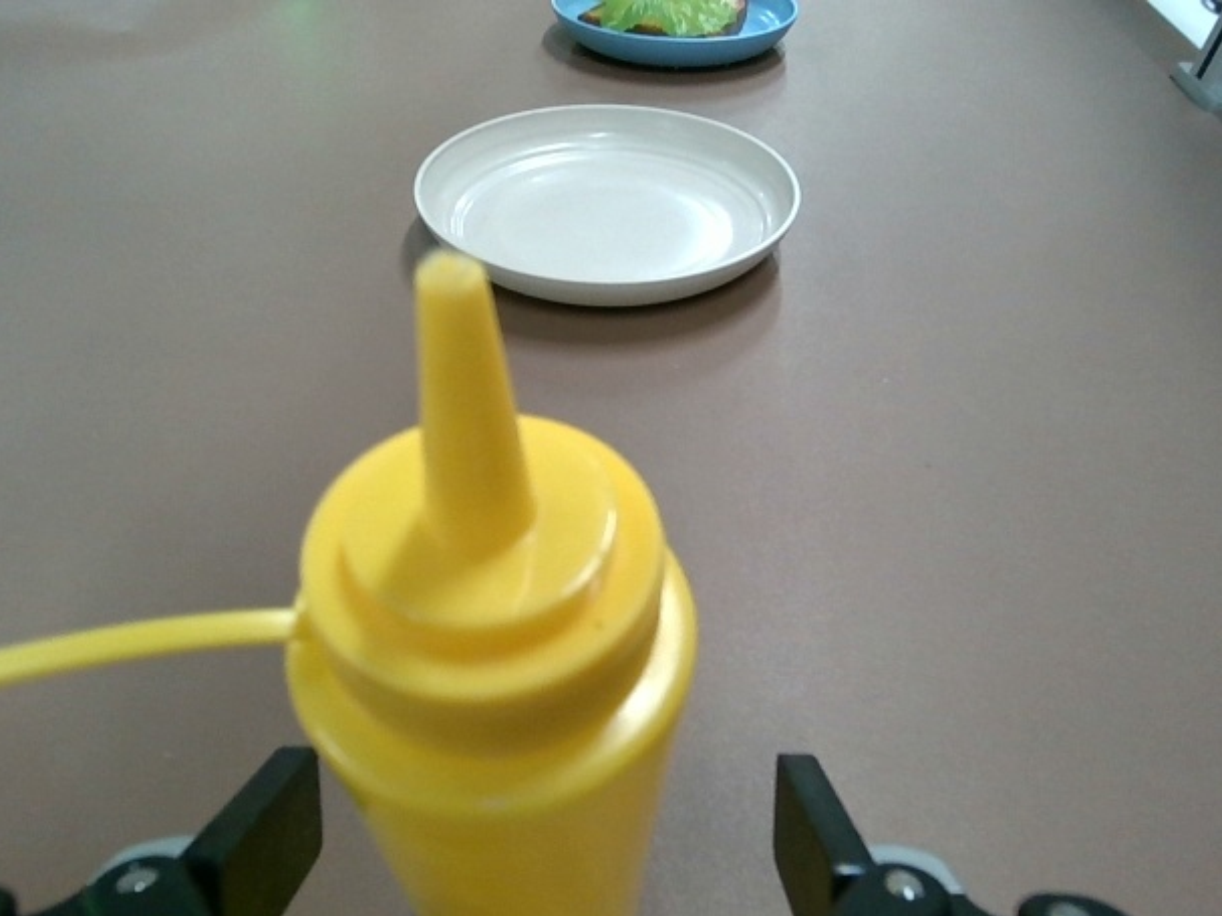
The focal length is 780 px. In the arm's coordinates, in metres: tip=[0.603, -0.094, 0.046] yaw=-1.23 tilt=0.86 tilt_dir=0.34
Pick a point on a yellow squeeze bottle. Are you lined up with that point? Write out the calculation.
Yellow squeeze bottle: pixel (492, 649)
Where the gripper would land if it went straight down: (555, 769)
Error right in the picture ≈ 0.001 m
Error up in the picture ≈ -0.031 m, after correcting for the viewing angle (in raw pixels, the point is above the landing spot)
Picture right, in the arm's axes = (cos(yaw), sin(yaw)) = (cos(-1.23), sin(-1.23)) = (0.334, -0.942)
Picture up, in the arm's axes = (-sin(yaw), cos(yaw)) = (0.942, 0.334)
Move = error right × picture right + error up × picture up = 0.001 × (0.334, -0.942) + (-0.031) × (0.942, 0.334) = (-0.029, -0.011) m
Target = tip + move = (0.603, -0.094) + (-0.029, -0.011) = (0.574, -0.105) m
Distance to move = √((-0.029)² + (-0.011)²) = 0.031 m
Lined up (within 0.02 m)? 0.031 ≥ 0.02, so no
